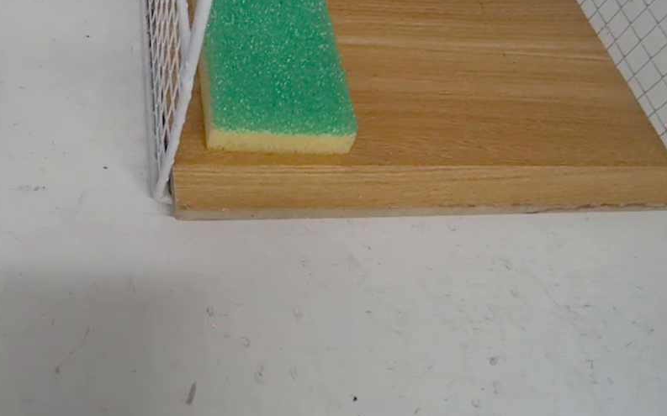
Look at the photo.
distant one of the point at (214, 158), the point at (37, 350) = the point at (214, 158)
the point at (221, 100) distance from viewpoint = 24 cm
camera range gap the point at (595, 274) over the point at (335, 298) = 7 cm
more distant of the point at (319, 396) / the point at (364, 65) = the point at (364, 65)
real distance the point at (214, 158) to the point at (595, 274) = 21 cm
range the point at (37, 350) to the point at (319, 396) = 11 cm
